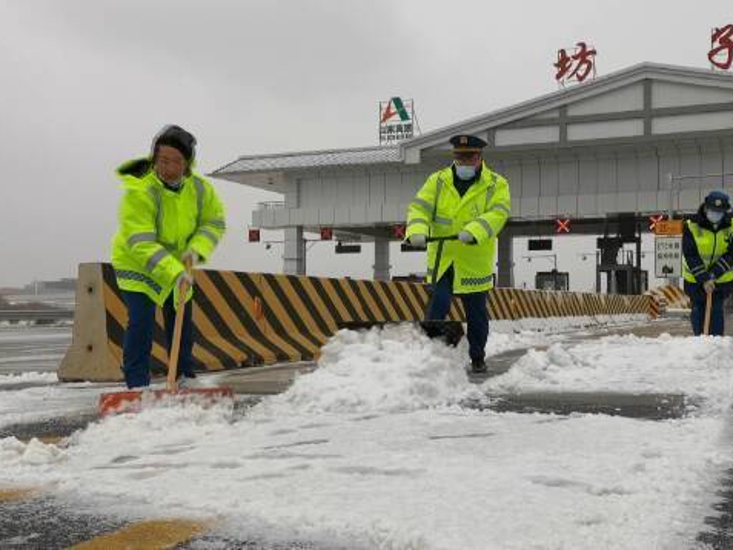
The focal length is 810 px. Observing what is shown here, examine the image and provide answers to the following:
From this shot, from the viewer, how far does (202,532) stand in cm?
242

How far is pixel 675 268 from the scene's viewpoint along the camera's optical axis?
3205cm

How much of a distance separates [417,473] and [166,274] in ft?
7.44

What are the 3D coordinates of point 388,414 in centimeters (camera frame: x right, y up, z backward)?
(12, -77, -449)

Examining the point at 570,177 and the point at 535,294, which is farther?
the point at 570,177

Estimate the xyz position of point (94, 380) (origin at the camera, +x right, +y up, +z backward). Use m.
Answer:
(-2.28, -0.88, -6.91)

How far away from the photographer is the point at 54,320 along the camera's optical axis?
2763 centimetres

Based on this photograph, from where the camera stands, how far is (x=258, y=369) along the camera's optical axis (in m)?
8.18

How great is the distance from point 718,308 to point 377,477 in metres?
7.66

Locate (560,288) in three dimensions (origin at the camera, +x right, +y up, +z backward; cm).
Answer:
(1117, -75, -4617)

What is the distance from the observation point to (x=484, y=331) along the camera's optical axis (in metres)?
7.12

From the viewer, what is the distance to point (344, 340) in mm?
5594

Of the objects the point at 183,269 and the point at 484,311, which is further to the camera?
the point at 484,311

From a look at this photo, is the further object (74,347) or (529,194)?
(529,194)

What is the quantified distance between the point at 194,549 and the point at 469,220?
4.82 metres

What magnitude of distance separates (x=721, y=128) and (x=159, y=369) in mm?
35540

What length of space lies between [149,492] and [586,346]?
6.74 metres

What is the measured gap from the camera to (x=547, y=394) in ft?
17.6

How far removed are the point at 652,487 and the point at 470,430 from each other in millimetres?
1247

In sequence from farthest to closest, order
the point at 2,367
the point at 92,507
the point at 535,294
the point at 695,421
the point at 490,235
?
the point at 535,294 > the point at 2,367 > the point at 490,235 > the point at 695,421 > the point at 92,507

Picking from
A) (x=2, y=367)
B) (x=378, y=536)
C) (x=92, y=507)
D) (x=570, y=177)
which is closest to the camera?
(x=378, y=536)

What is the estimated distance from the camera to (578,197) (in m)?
39.7

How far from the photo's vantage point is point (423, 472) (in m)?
3.04
